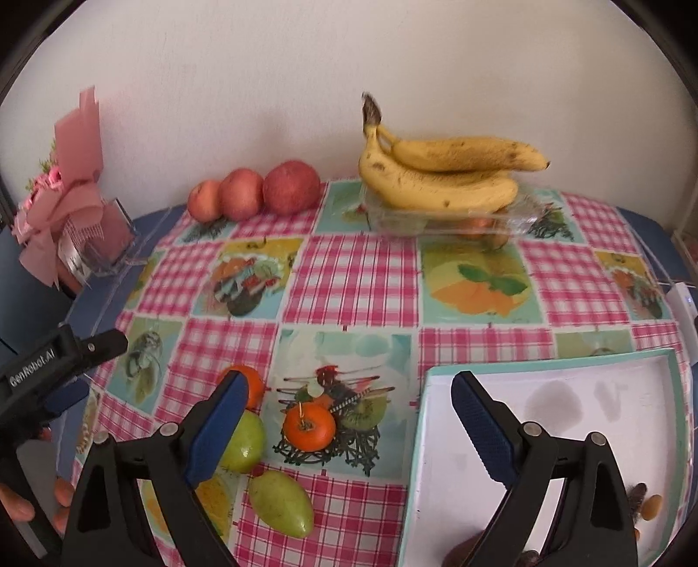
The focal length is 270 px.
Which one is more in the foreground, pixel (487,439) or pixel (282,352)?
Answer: Pixel (487,439)
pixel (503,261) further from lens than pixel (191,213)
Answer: No
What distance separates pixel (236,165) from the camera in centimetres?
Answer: 38.6 centimeters
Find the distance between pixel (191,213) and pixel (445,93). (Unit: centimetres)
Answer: 41.2 centimeters
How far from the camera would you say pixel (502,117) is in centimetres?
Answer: 25.4 centimeters
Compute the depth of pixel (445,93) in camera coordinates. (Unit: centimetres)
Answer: 25.1 centimeters
